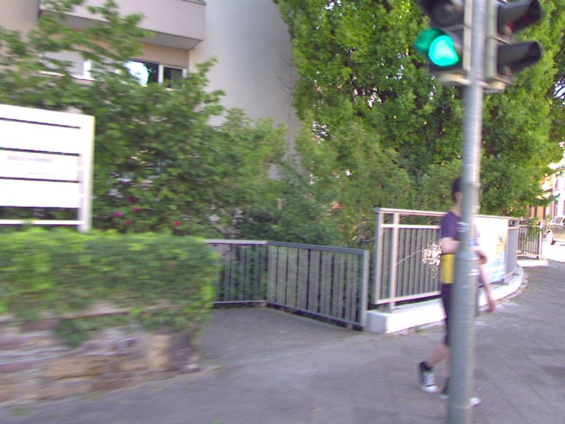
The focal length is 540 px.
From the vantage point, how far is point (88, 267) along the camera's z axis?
12.2ft

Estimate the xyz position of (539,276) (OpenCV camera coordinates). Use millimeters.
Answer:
(5646, 1369, 11965)

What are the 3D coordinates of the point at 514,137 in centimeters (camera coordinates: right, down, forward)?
(529, -163, 1246)

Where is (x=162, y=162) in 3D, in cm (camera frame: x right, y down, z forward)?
(-161, -65, 729)

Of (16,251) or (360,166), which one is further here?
(360,166)

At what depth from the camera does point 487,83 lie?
3.77 m

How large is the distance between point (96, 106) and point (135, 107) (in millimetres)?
518

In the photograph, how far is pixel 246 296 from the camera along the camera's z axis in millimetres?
7546

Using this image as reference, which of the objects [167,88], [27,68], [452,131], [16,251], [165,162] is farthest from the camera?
[452,131]

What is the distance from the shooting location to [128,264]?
3889 mm

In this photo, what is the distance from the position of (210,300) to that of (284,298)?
101 cm

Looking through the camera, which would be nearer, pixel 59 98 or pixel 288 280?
pixel 59 98

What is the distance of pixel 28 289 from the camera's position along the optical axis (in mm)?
3493

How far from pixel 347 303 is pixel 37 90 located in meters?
5.80

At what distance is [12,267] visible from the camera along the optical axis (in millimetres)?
3431

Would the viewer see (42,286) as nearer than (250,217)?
Yes

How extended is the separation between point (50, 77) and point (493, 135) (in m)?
9.28

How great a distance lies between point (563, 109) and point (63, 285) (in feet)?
48.9

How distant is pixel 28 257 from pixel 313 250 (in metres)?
3.92

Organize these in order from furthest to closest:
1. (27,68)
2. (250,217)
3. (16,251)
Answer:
(250,217) → (27,68) → (16,251)

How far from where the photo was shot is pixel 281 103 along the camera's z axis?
19618 millimetres

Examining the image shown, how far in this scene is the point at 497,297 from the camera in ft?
27.5

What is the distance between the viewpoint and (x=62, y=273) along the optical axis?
3.66m
